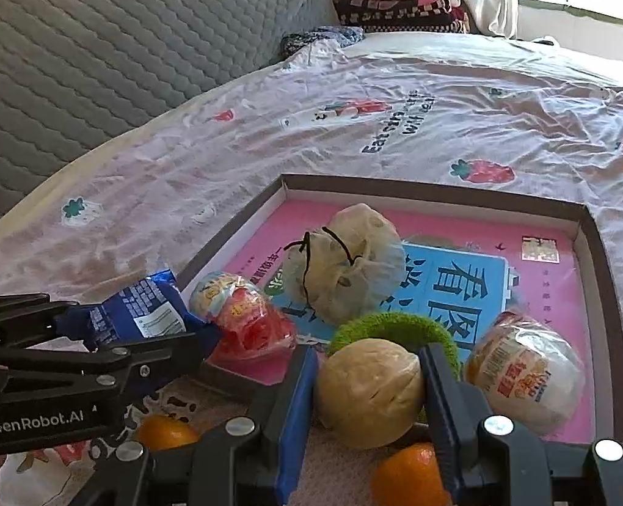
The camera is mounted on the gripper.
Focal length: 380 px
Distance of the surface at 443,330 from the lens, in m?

0.201 m.

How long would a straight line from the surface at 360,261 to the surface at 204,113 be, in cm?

56.8 cm.

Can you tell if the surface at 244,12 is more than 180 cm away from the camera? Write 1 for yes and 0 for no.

0

